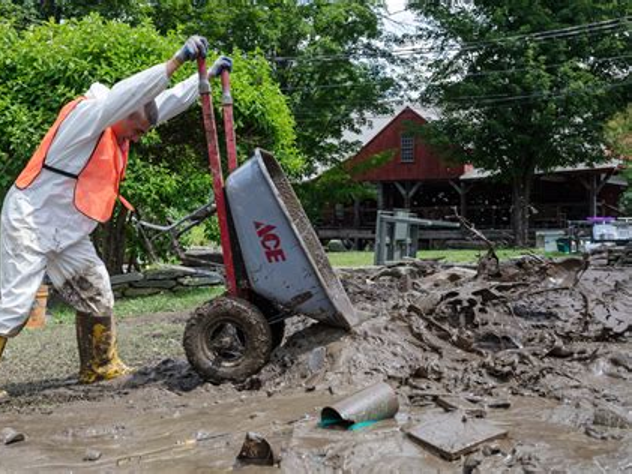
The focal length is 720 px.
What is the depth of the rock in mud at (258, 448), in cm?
283.4
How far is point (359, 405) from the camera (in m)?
3.178
